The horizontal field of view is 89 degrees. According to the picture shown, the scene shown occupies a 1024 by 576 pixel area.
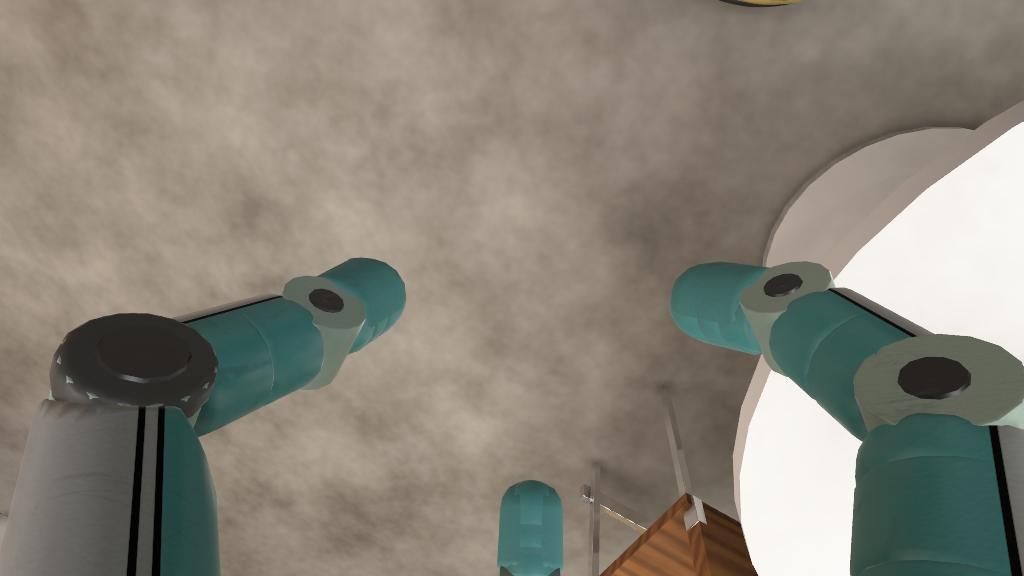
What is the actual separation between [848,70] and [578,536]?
159.6 centimetres

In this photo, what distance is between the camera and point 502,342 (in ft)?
5.092

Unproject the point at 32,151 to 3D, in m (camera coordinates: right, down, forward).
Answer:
(-1.389, -0.395, 1.512)

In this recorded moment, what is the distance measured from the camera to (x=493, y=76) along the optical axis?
1251mm

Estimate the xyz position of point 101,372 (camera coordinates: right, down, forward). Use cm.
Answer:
(-5.0, 1.0, 6.4)

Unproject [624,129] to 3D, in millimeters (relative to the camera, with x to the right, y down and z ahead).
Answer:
(271, -382, 1259)

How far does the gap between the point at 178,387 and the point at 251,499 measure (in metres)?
2.294

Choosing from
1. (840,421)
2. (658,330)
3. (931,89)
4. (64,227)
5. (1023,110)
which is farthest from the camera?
(64,227)

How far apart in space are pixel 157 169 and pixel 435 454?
1.204 metres

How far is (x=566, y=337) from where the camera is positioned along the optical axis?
1.514 meters

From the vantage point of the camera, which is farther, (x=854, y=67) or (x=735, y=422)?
(x=735, y=422)

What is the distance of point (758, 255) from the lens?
1.338 meters

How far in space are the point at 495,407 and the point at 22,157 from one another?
1.578 meters

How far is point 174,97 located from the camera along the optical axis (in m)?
1.385

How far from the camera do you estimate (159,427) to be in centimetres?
6.2

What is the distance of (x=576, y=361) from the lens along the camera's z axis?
60.74 inches

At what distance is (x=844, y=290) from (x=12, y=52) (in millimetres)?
2013

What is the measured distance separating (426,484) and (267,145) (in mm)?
1210

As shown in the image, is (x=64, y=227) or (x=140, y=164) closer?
(x=140, y=164)

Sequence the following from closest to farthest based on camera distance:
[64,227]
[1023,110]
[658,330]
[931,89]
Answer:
[1023,110], [931,89], [658,330], [64,227]

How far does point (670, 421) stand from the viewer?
137.8cm

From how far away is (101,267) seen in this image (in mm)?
1647

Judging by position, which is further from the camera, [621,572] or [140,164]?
[140,164]
